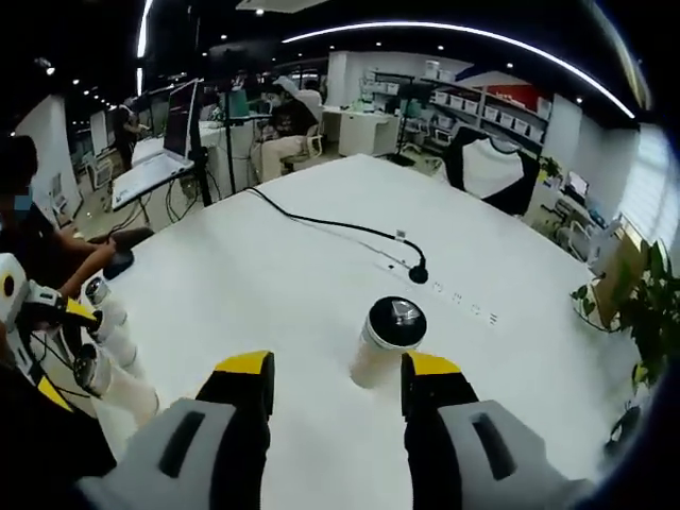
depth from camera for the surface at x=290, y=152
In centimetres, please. around 183.8 centimetres
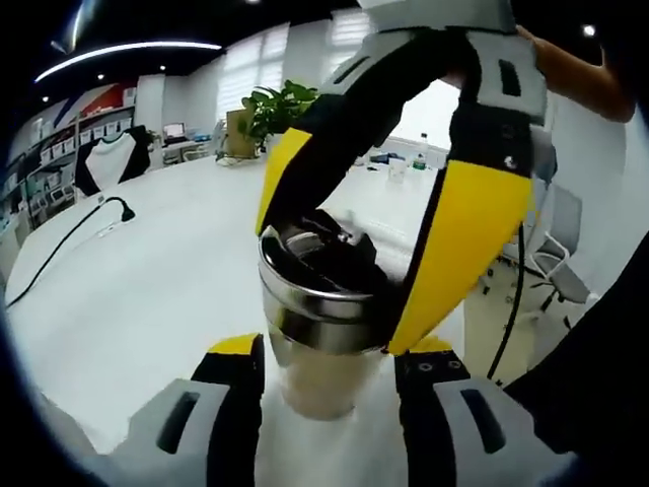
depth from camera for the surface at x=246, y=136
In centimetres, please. around 74.6 centimetres
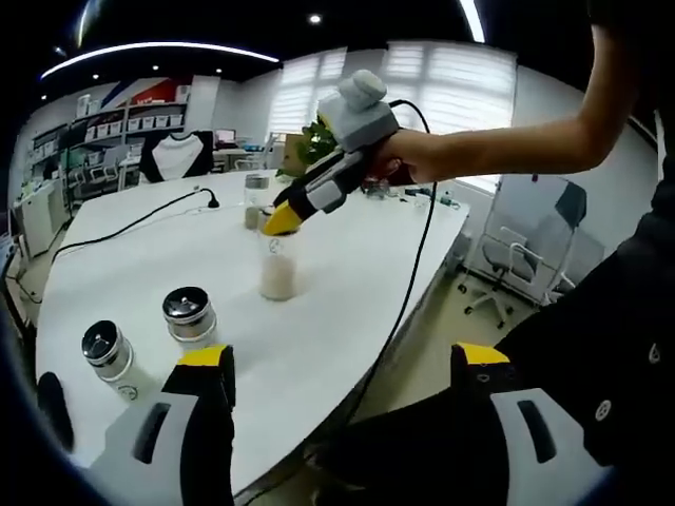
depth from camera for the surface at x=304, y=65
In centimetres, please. around 288.5 centimetres
